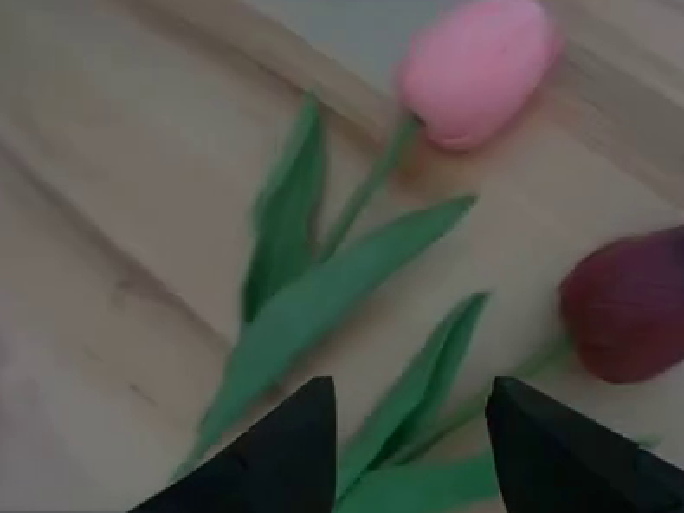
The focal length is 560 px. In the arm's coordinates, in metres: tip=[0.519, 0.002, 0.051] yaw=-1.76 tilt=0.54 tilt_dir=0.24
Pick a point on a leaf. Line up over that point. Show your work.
Leaf: pixel (412, 402)
Where the gripper would land: (448, 390)
Gap right in the image ~ -0.009 m
Gap up in the image ~ -0.004 m
Image right, in the arm's axes = (cos(yaw), sin(yaw)) = (cos(-1.76), sin(-1.76)) = (-0.188, -0.982)
Image up, in the arm's axes = (-sin(yaw), cos(yaw)) = (0.982, -0.188)
Move = gap right * image right + gap up * image up = -0.009 * (-0.188, -0.982) + (-0.004) * (0.982, -0.188) = (-0.002, 0.010) m
Target = tip + move = (0.519, 0.002) + (-0.002, 0.010) = (0.517, 0.012) m
Distance to move = sqrt((-0.002)**2 + 0.010**2) = 0.010 m
Already lined up (within 0.02 m)? 0.010 < 0.02, so yes
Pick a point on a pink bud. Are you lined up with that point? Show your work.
Pink bud: pixel (477, 63)
Where the gripper would land: (448, 390)
Gap right in the image ~ 0.011 m
Gap up in the image ~ 0.090 m
Image right, in the arm's axes = (cos(yaw), sin(yaw)) = (cos(-1.76), sin(-1.76)) = (-0.188, -0.982)
Image up, in the arm's axes = (-sin(yaw), cos(yaw)) = (0.982, -0.188)
Move = gap right * image right + gap up * image up = 0.011 * (-0.188, -0.982) + 0.090 * (0.982, -0.188) = (0.086, -0.028) m
Target = tip + move = (0.519, 0.002) + (0.086, -0.028) = (0.605, -0.026) m
Distance to move = sqrt(0.086**2 + (-0.028)**2) = 0.090 m
Lined up (within 0.02 m)? 0.090 >= 0.02, so no
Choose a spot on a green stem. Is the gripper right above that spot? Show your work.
Green stem: pixel (407, 127)
Where the gripper would land: (448, 390)
Gap right in the image ~ -0.010 m
Gap up in the image ~ 0.079 m
Image right, in the arm's axes = (cos(yaw), sin(yaw)) = (cos(-1.76), sin(-1.76)) = (-0.188, -0.982)
Image up, in the arm's axes = (-sin(yaw), cos(yaw)) = (0.982, -0.188)
Move = gap right * image right + gap up * image up = -0.010 * (-0.188, -0.982) + 0.079 * (0.982, -0.188) = (0.079, -0.005) m
Target = tip + move = (0.519, 0.002) + (0.079, -0.005) = (0.598, -0.003) m
Distance to move = sqrt(0.079**2 + (-0.005)**2) = 0.079 m
Lined up (within 0.02 m)? 0.079 >= 0.02, so no
